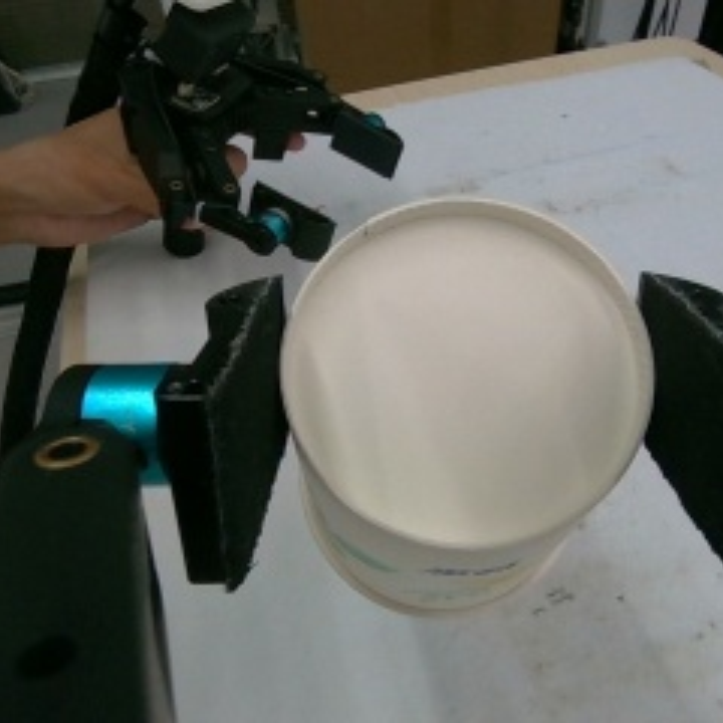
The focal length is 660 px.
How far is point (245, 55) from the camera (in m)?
0.338
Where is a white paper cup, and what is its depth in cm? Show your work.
Position in the image: (468, 363)
Opposite edges: (294, 434), (649, 365)
Span in the image = √((649 - 294)² + (434 - 365)²) = 362 px
True span ≈ 5.1 cm
Depth = focal length · true span / span in the image = 660 · 5.1 / 362 = 9.3 cm
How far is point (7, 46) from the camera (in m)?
2.152
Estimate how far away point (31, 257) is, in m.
1.484
